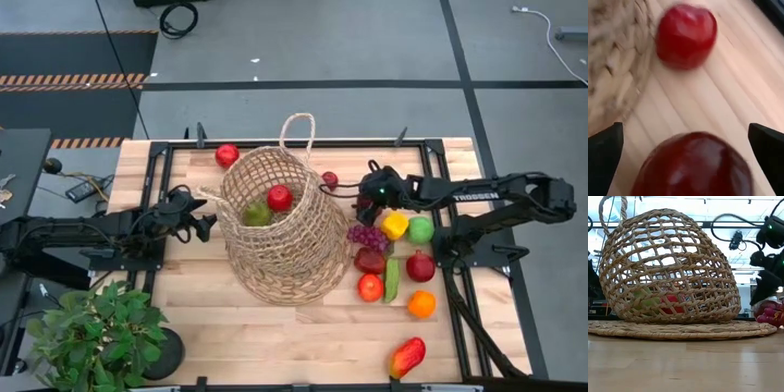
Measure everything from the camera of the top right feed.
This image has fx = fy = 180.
Need the farther of the surface at (743,82) and the surface at (628,172) from the camera.
A. the surface at (743,82) B. the surface at (628,172)
A.
What distance separates the surface at (717,105) from the smaller red fruit at pixel (686,35)?
A. 4.9 centimeters B. 7.9 centimeters
B.
Relative to the surface at (599,15), how far back does the smaller red fruit at pixel (686,35) sit?
A. 3.7 centimeters B. 2.5 centimeters
A.
Tell me how far into the scene the surface at (717,105) sits, measured from the camera.
A. 12.5 centimeters B. 19.3 centimeters C. 8.1 centimeters D. 5.3 centimeters
B.
farther from camera: the surface at (762,158) or the surface at (772,51)?
A. the surface at (772,51) B. the surface at (762,158)
A.
